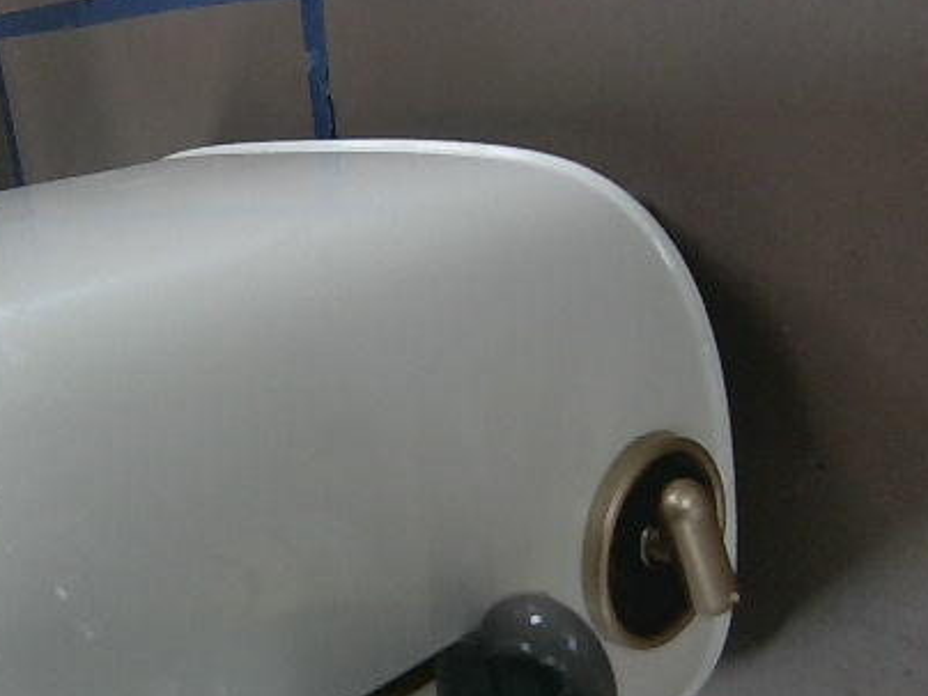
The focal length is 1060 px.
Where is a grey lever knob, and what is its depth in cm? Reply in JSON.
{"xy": [561, 655], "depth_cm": 16.2}
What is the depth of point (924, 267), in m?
0.187
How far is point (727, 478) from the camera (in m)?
0.208
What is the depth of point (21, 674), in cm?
13.1
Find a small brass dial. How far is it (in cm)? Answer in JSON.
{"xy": [683, 545], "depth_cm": 18.9}
